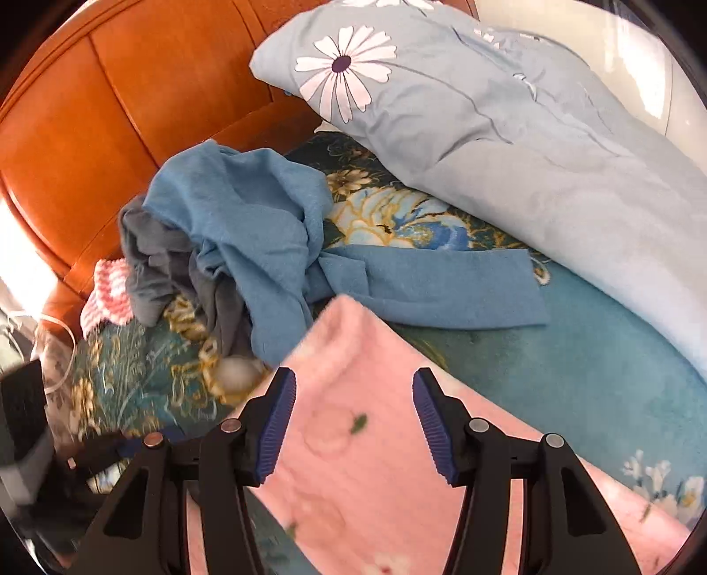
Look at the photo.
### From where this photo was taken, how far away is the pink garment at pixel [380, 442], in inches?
Relative to the camera, the pink garment at pixel [380, 442] sits at a depth of 7.1 in.

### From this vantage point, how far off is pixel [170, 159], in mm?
In this image, the depth of pixel [170, 159] is roughly 191 mm.

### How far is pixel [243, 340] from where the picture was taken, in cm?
From the viewpoint of this photo, pixel [243, 340] is 21.2 cm away.

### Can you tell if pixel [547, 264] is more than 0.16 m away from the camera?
Yes

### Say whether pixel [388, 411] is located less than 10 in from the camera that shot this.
Yes

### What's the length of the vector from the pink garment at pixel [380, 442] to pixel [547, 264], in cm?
The real-world distance between the pink garment at pixel [380, 442] and pixel [547, 264] is approximately 24.9 cm.

